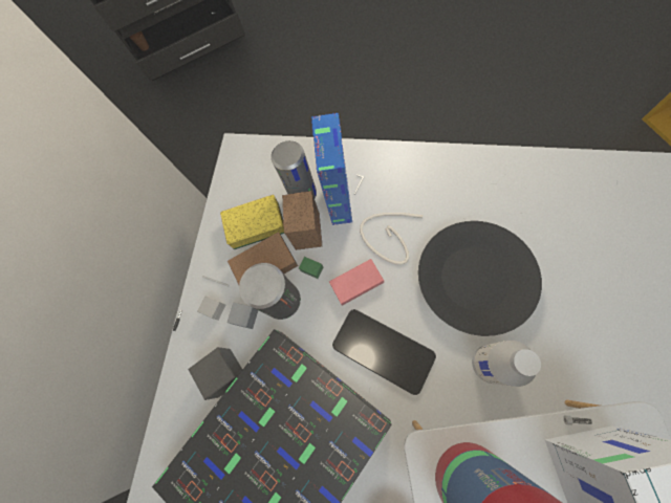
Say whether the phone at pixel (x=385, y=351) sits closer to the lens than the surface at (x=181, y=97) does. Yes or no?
yes
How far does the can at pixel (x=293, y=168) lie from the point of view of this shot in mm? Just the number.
536
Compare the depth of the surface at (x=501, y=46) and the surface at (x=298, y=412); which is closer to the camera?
surface at (x=298, y=412)
